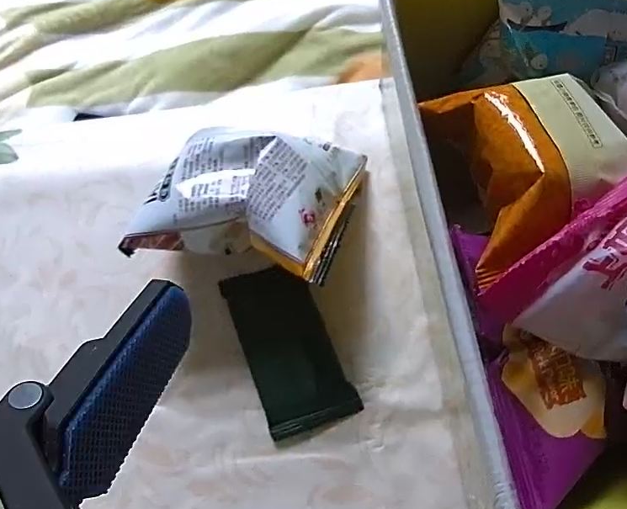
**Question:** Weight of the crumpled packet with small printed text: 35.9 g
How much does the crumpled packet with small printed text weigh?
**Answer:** 35.9 g

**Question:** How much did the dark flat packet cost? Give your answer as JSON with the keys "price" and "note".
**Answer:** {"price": null, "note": "The price can't be told from the photo."}

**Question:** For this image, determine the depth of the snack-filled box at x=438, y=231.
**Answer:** 179 mm

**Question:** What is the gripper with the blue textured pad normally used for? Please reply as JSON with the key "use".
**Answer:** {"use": "grasping and picking up objects"}

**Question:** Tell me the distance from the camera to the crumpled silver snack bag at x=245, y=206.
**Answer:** 248 mm

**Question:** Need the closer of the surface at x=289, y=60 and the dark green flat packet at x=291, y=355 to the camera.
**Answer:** the dark green flat packet at x=291, y=355

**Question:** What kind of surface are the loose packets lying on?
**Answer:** They are lying on a pale, cream-coloured surface with a faint pattern.

